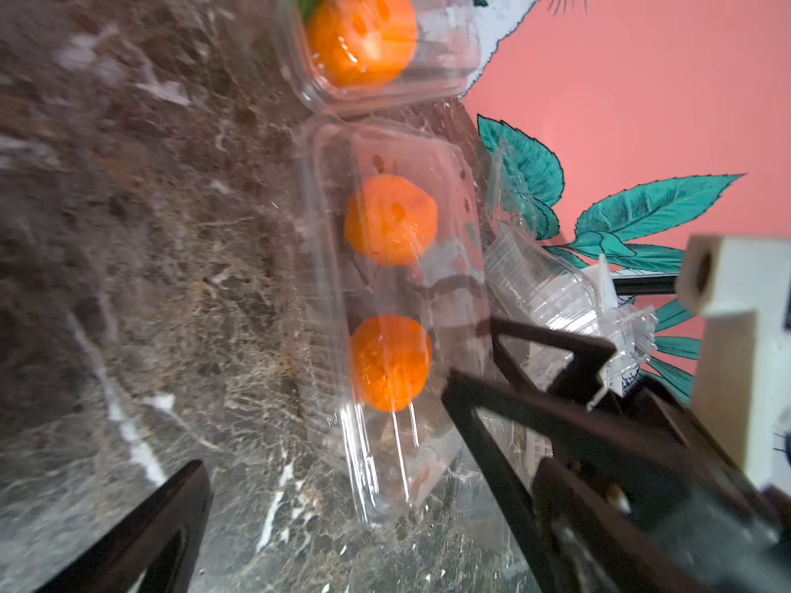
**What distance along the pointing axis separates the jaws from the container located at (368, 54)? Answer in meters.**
about 0.141 m

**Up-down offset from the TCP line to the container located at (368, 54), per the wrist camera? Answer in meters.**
up: 0.111 m

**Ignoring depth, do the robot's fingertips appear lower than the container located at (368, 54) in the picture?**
yes

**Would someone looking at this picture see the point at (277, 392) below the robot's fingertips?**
no

